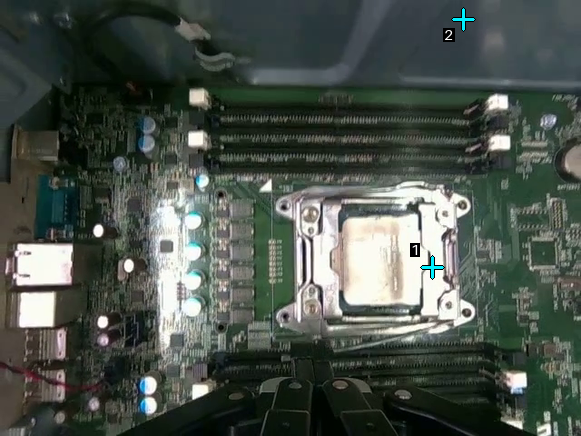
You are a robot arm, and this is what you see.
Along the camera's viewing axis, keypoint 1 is 0.183 metres out.
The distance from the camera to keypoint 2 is 0.140 metres.
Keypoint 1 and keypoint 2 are 0.111 metres apart.
